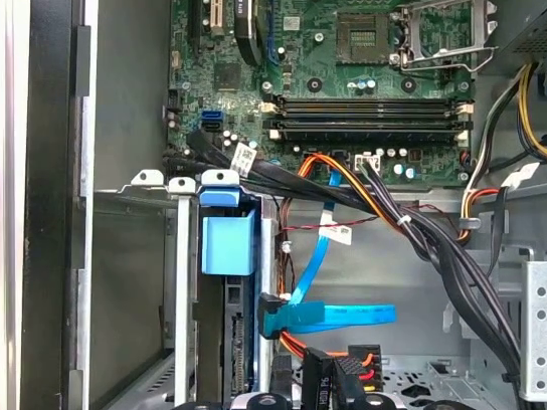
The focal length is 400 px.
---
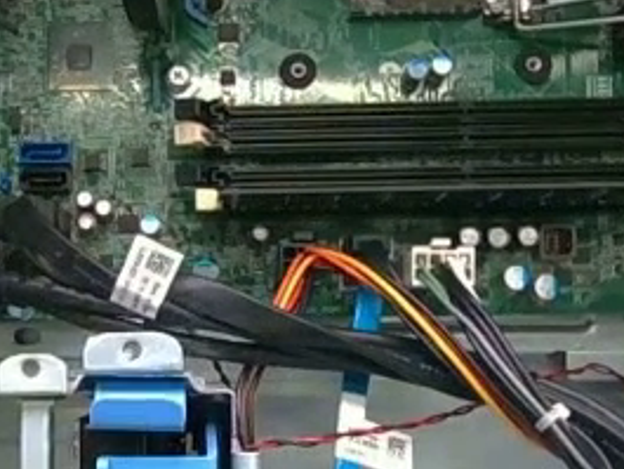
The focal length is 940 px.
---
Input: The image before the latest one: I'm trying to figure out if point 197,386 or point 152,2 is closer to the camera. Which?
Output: point 197,386
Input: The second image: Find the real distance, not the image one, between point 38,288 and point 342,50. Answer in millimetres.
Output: 134 mm
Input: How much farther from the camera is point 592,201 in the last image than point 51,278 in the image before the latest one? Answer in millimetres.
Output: 138 mm
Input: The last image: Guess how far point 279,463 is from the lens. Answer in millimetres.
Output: 314 mm
